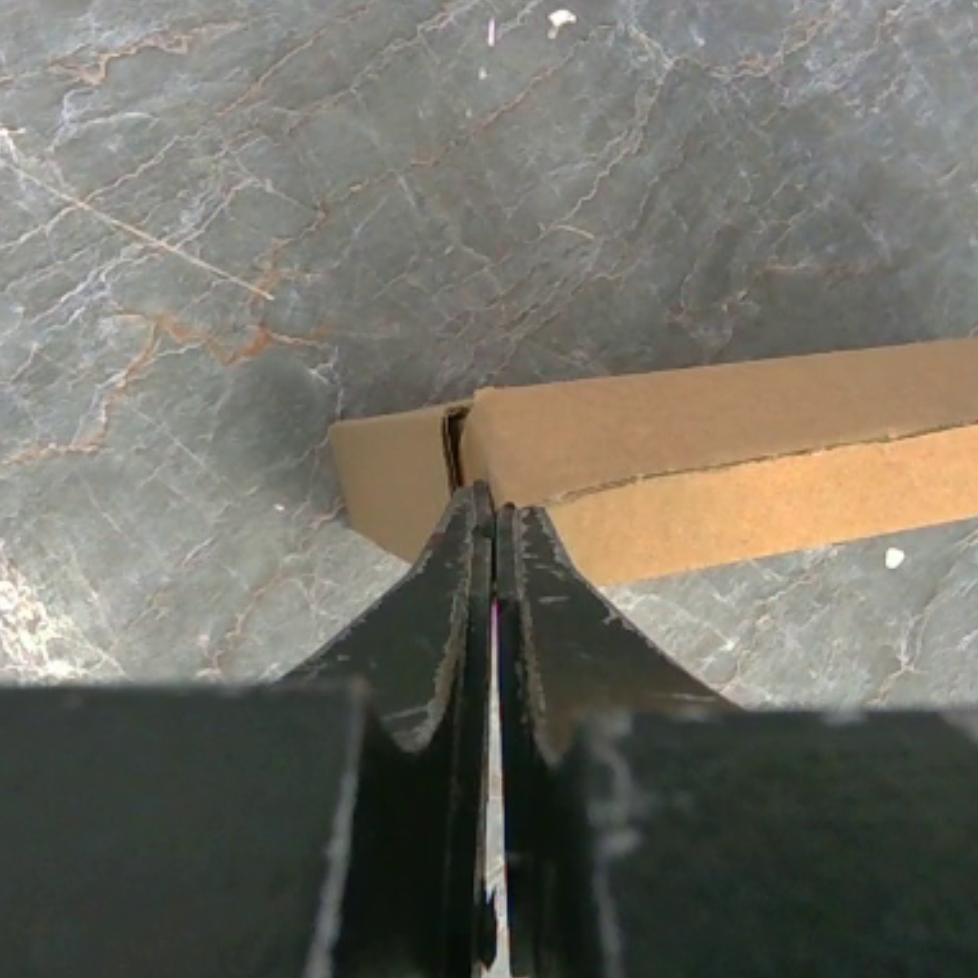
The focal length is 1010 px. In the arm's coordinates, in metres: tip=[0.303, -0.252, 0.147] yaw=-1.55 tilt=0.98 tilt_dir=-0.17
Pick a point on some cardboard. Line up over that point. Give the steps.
Cardboard: pixel (702, 467)
Where the gripper would land: (398, 504)
Error right in the picture ~ 0.027 m
Error up in the picture ~ 0.007 m
Picture right, in the arm's axes = (cos(yaw), sin(yaw)) = (cos(-1.55), sin(-1.55)) = (0.021, -1.000)
Picture up, in the arm's axes = (-sin(yaw), cos(yaw)) = (1.000, 0.021)
Move = error right * picture right + error up * picture up = 0.027 * (0.021, -1.000) + 0.007 * (1.000, 0.021) = (0.008, -0.027) m
New position = tip + move = (0.303, -0.252) + (0.008, -0.027) = (0.311, -0.279) m
Distance to move = sqrt(0.008**2 + (-0.027)**2) = 0.028 m
Lined up before moving (within 0.02 m)? 0.028 >= 0.02, so no
